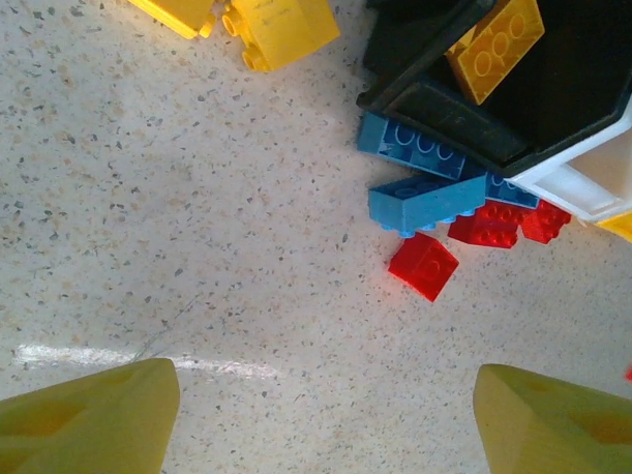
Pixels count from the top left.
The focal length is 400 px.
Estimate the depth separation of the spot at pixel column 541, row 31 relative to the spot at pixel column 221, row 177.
3.7 cm.
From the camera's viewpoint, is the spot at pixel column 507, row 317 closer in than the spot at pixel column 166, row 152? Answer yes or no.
No.
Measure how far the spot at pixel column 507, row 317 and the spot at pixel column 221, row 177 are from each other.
27.9 cm.
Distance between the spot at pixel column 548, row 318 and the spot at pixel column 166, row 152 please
37.2 cm.
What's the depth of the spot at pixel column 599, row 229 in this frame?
38.1 cm.
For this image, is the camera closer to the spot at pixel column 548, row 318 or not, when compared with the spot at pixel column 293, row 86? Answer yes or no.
No.
